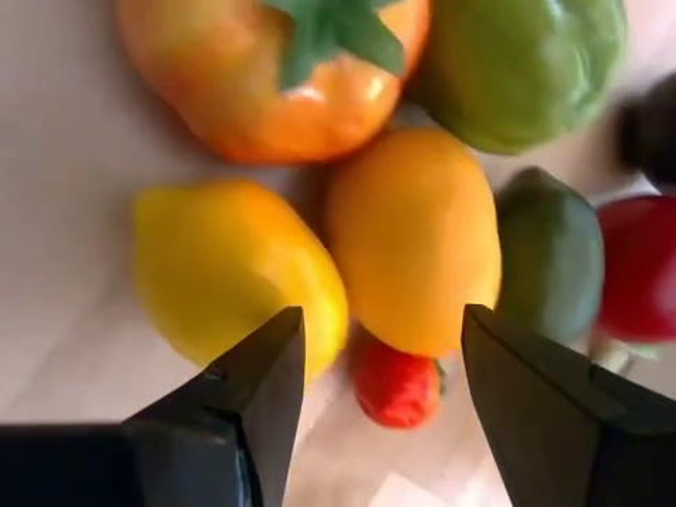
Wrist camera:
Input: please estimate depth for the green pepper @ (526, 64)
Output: Depth: 4.9 inches.
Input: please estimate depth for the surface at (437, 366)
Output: Depth: 6.7 inches.
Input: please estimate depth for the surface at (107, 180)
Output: Depth: 5.5 inches.
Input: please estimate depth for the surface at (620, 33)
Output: Depth: 5.1 inches.
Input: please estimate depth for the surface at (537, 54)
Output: Depth: 4.9 inches.
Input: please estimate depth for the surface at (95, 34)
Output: Depth: 5.2 inches.
